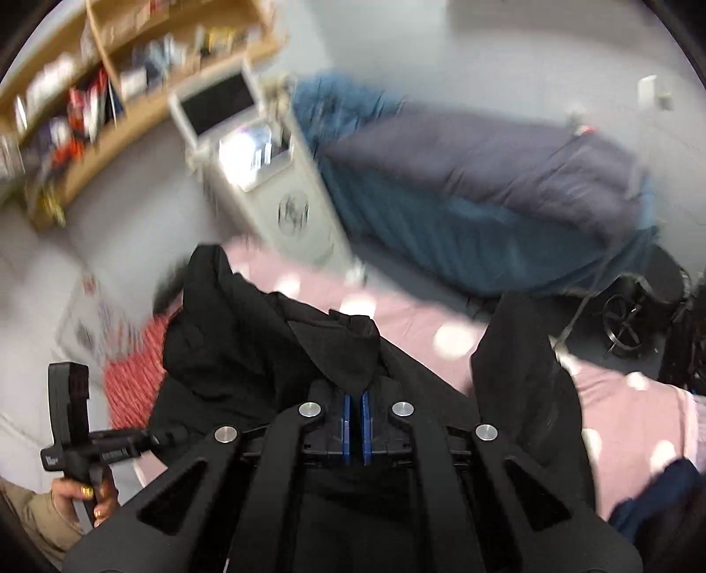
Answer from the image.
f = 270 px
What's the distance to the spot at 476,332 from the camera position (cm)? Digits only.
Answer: 47.2
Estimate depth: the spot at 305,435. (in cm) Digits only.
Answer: 7.6
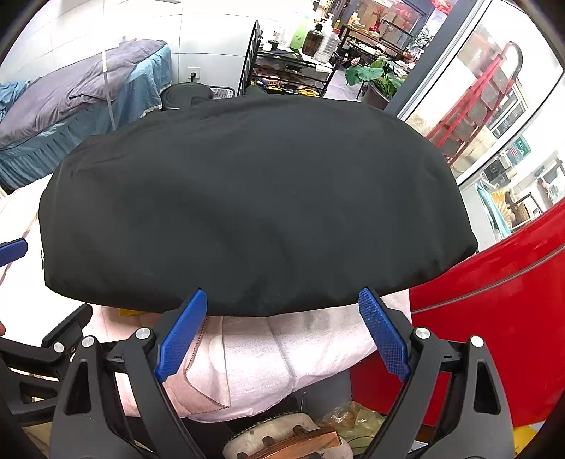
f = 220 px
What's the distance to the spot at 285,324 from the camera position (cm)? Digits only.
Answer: 28.8
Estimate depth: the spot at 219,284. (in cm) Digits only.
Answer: 14.5
